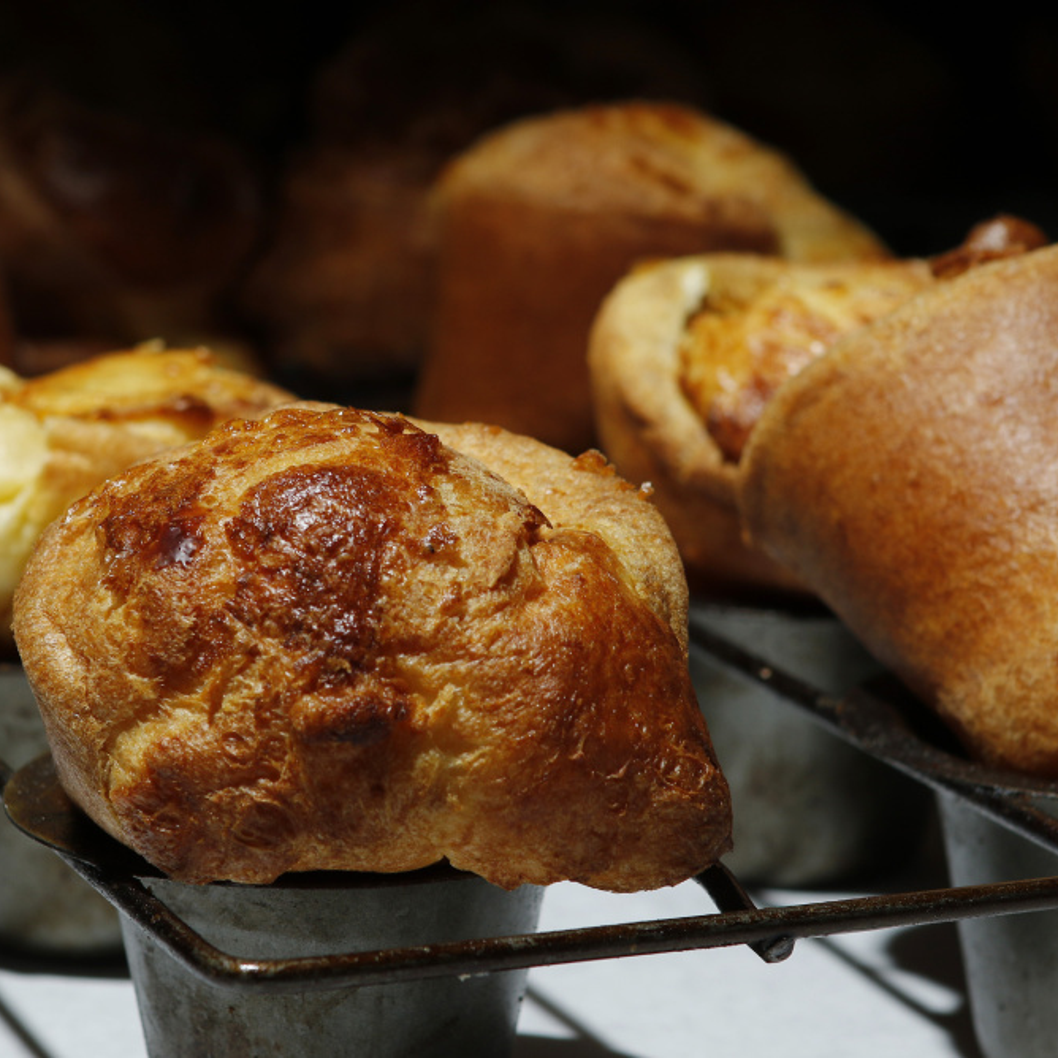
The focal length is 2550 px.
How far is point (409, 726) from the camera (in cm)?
35.3
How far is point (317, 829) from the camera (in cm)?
35.5
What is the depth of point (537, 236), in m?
0.603
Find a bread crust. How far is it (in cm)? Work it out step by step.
Location: (376, 659)
Edge pixels: (15, 608), (699, 716)
Apparent size = √((699 − 15)² + (716 − 608)²) = 692 px
Real size ≈ 9.7 cm
Depth = focal length × real size ÷ apparent size = 2550 × 9.7 ÷ 692 = 35.7 cm
